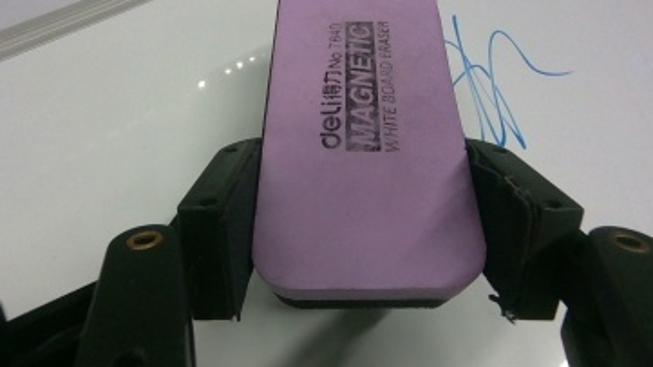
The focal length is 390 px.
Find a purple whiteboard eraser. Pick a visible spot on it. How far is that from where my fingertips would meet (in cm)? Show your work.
Where the fingertips would meet: at (357, 181), depth ≈ 11.4 cm
Purple whiteboard eraser: at (369, 235), depth ≈ 8.2 cm
Forward = object depth - fingertip depth = 8.2 - 11.4 = -3.2 cm
Right of the fingertips ≈ 0.0 cm
Down from the fingertips ≈ 0.9 cm
Straight-line distance = sqrt(forward^2 + right^2 + down^2) = sqrt((-3.2)^2 + 0.0^2 + 0.9^2) = 3.3 cm
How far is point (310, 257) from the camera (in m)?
0.080
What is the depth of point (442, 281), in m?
0.079
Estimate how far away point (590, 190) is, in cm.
15.3
